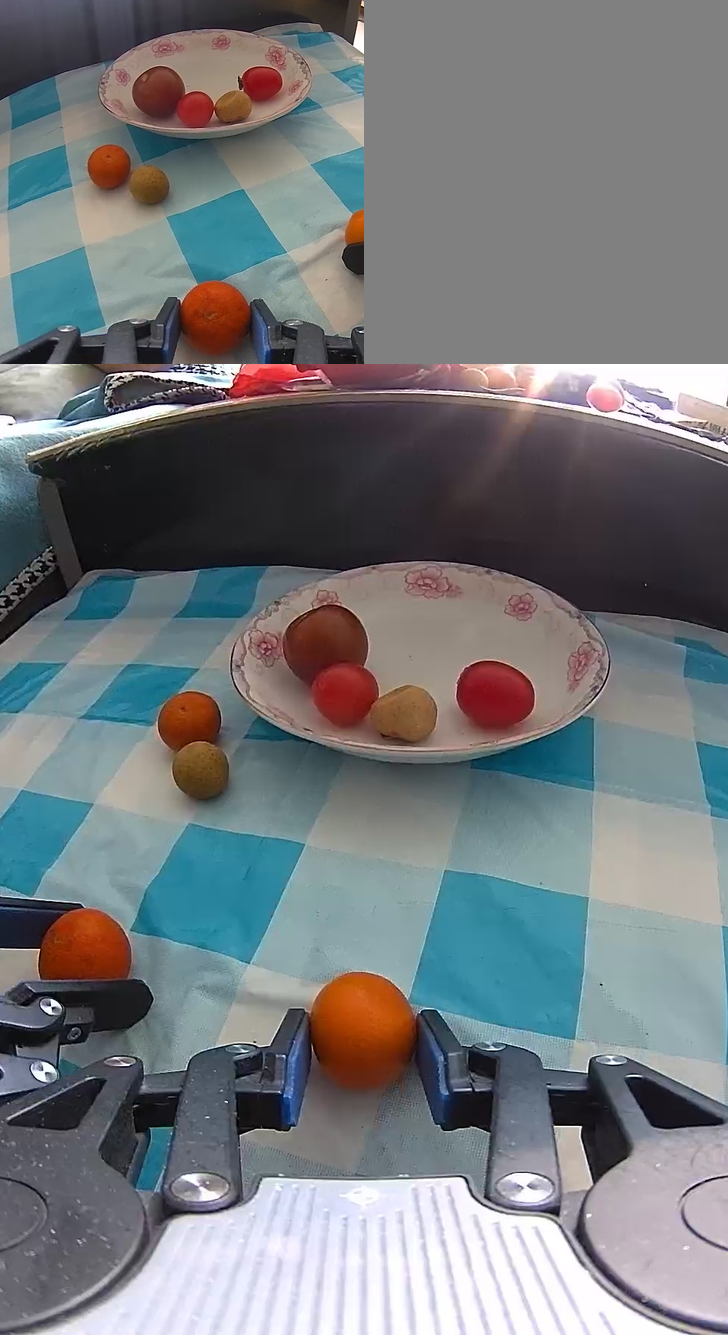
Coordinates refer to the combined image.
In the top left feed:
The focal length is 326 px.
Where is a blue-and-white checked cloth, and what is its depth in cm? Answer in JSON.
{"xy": [224, 233], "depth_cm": 19.8}
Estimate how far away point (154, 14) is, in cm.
29.2
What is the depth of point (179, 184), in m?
0.223
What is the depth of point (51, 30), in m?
0.257
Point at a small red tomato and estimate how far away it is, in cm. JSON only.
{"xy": [194, 109], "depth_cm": 22.8}
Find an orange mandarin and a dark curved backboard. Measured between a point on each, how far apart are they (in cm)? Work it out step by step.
Orange mandarin: pixel (215, 317), depth ≈ 13.2 cm
Dark curved backboard: pixel (123, 11), depth ≈ 27.5 cm
Offset in the image plane ≈ 28.3 cm
Depth offset = 27.5 − 13.2 = 14.3 cm
Distance = √(offset in the image plane² + depth offset²) = √(28.3² + 14.3²) = 31.7 cm
